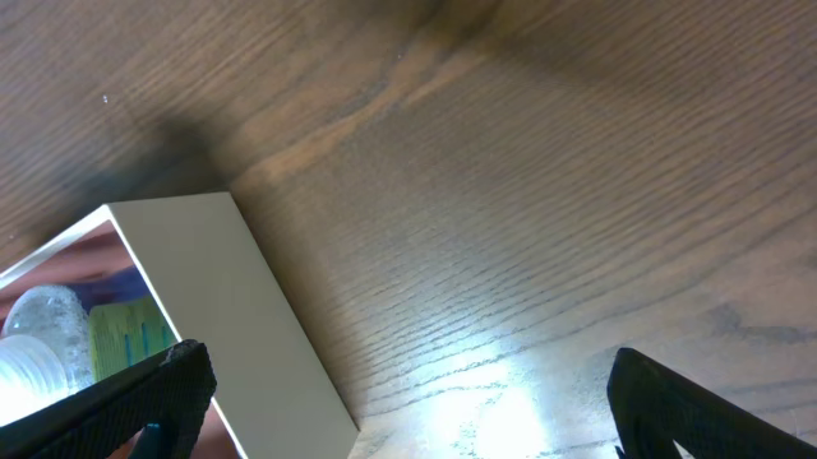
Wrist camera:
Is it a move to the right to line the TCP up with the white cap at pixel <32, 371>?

No

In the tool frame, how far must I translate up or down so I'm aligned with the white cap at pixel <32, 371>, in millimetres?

The gripper should go 61 mm down.

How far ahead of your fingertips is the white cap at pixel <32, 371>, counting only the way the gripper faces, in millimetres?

Roughly 64 mm ahead of the tips.

